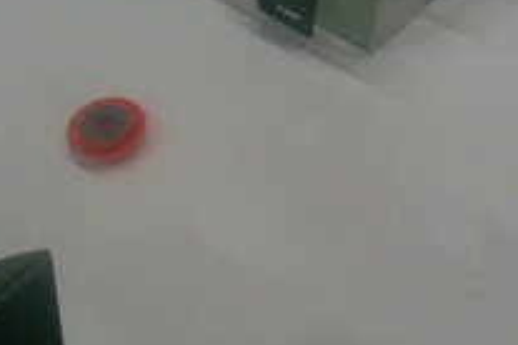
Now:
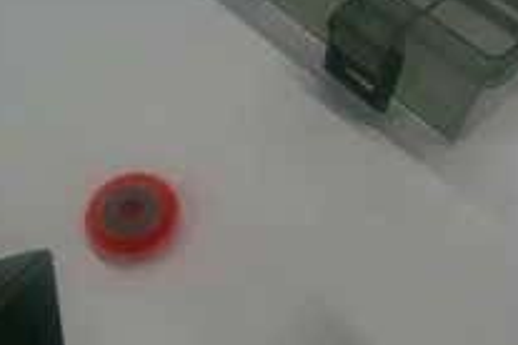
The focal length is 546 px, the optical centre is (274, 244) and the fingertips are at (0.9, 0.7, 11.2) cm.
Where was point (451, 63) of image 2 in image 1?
out of view
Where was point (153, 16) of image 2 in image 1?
out of view
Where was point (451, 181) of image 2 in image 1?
[371, 83]
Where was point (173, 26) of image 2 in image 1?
out of view
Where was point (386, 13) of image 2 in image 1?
out of view
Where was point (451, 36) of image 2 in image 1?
out of view
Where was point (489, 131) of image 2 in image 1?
[399, 43]
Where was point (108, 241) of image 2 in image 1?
[86, 148]
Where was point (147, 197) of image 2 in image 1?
[118, 114]
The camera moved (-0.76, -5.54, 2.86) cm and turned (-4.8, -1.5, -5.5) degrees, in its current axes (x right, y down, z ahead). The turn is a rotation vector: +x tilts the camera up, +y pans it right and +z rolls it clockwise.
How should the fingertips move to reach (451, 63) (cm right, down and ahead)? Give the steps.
Same point in image 1: out of view, so can't triangulate
Depth by eye ≈ 15.2 cm
Right of the camera = (x - centre x) · depth / focal length = (451 - 274) · 15.2 / 546 = 4.9 cm
Down from the camera = (y - centre y) · depth / focal length = (63 - 244) · 15.2 / 546 = -5.0 cm
From the fingertips = (right, down, depth) - fingertips = (4.9, -5.0, 15.2) - (0.9, 0.7, 11.2) = (4.0, -5.7, 4.0) cm
Would the fingertips close on that exact spot? no
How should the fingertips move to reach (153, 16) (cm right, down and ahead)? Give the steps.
Same point in image 1: out of view, so can't triangulate
Depth by eye ≈ 20.8 cm
Right of the camera = (x - centre x) · depth / focal length = (153 - 274) · 20.8 / 546 = -4.6 cm
Down from the camera = (y - centre y) · depth / focal length = (16 - 244) · 20.8 / 546 = -8.7 cm
From the fingertips = (right, down, depth) - fingertips = (-4.6, -8.7, 20.8) - (0.9, 0.7, 11.2) = (-5.5, -9.4, 9.6) cm
Would the fingertips close on that exact spot? no
